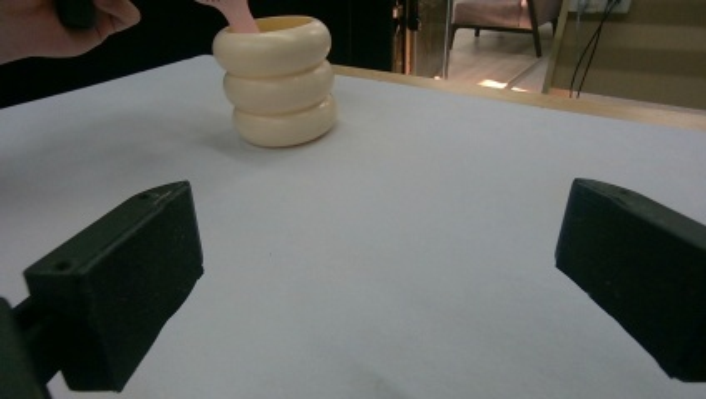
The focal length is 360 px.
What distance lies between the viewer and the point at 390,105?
40.6 centimetres

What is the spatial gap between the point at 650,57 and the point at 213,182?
1.456m

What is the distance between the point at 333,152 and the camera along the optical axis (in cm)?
32.3

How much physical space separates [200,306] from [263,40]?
20.3 cm

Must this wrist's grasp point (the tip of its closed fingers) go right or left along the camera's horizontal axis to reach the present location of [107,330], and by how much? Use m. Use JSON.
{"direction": "left", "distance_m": 0.050}

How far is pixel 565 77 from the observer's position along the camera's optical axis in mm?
1349

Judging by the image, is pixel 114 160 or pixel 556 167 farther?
pixel 114 160

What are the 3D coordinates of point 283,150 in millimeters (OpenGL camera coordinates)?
(-63, 45, -332)

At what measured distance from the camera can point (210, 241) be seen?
0.764 ft

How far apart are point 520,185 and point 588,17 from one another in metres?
1.324

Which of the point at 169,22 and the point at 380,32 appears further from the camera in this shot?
the point at 380,32

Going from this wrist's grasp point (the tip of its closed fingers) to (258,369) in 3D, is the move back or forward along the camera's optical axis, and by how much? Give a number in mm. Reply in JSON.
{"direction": "forward", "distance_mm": 46}

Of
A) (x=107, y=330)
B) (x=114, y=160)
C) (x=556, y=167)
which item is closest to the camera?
(x=107, y=330)

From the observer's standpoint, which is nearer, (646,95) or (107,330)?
(107,330)

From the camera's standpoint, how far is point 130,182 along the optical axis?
0.998ft

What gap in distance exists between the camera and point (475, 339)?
162mm

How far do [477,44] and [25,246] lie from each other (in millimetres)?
3792

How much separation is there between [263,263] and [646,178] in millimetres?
266

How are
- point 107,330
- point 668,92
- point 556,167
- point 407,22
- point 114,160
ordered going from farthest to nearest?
point 407,22, point 668,92, point 114,160, point 556,167, point 107,330

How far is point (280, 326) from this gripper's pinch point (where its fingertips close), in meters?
0.095

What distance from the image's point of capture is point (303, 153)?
323 millimetres

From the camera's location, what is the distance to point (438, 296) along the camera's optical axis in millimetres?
183

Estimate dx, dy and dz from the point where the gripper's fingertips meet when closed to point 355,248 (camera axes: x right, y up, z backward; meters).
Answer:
(-0.007, -0.023, -0.106)

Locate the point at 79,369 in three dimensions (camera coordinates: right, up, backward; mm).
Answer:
(-46, -29, -61)

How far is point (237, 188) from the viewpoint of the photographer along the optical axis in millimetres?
284

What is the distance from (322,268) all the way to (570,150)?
0.227 metres

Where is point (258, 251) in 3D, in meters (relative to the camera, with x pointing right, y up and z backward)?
(-0.057, -0.032, -0.222)
